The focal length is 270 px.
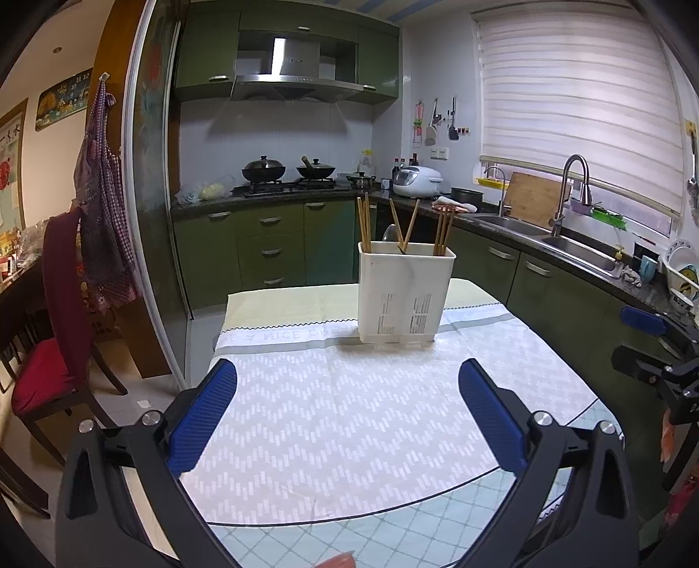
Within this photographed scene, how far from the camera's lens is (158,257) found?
107.5 centimetres

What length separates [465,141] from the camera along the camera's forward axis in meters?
1.504

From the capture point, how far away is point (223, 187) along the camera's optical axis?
165.7cm

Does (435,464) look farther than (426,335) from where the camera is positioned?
No

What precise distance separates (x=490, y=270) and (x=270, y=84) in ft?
5.667

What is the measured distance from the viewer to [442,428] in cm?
27.9

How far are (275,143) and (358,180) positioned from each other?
757 millimetres

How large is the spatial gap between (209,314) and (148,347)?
0.669 meters

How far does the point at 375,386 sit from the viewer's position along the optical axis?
0.346 metres

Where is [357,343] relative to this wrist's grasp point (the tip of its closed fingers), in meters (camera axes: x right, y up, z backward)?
(0.017, -0.057, -0.302)

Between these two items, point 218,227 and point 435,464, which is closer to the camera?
point 435,464

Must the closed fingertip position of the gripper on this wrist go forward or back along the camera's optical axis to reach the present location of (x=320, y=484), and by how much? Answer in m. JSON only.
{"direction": "forward", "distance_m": 0.085}

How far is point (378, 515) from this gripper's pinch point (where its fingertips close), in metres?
0.192

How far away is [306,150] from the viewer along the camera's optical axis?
2.055m

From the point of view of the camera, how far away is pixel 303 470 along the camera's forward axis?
22.9cm

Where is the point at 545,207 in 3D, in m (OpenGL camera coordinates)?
(1.051, 0.419, -1.097)

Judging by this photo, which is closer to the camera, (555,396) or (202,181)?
(555,396)

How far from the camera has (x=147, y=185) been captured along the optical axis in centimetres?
91.9

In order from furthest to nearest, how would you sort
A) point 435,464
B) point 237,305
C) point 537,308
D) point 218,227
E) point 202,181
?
point 202,181, point 218,227, point 537,308, point 237,305, point 435,464

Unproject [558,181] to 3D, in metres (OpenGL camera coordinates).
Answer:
(1.155, 0.579, -1.046)

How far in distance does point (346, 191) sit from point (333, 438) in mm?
1795

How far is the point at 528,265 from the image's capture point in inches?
32.01

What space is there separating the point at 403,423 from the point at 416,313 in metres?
0.175

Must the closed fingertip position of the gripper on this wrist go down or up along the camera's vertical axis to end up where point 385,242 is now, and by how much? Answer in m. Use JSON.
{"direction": "up", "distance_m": 0.104}

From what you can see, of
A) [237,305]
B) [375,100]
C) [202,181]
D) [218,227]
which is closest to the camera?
[237,305]

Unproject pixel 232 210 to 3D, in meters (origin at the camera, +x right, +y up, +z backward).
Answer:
(-0.714, 0.470, -1.509)

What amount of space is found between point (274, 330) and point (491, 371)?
370mm
